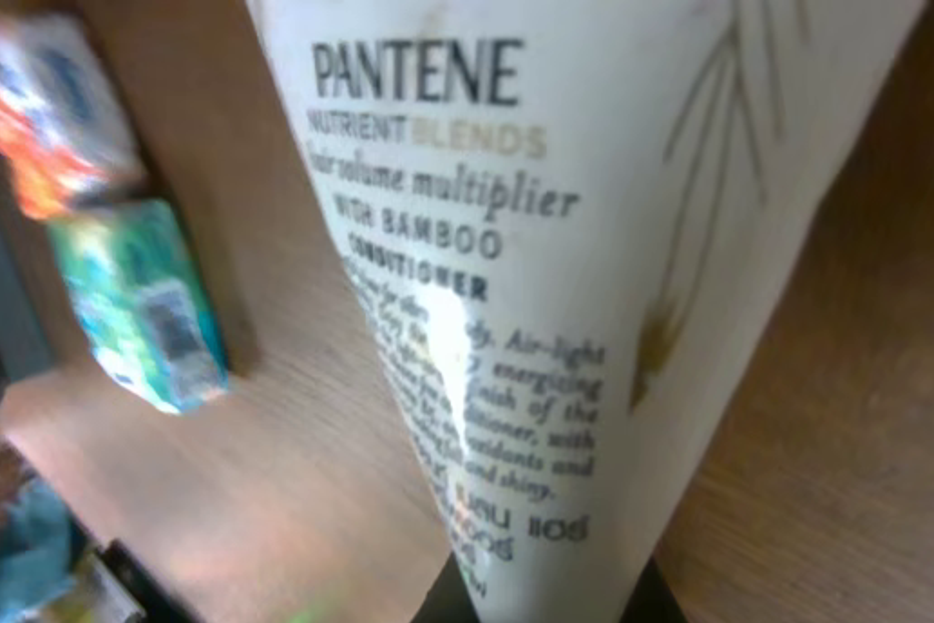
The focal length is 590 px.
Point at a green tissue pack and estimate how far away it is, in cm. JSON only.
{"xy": [122, 254], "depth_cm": 19.6}
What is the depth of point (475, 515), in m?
0.06
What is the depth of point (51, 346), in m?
0.40
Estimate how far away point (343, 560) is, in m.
0.23
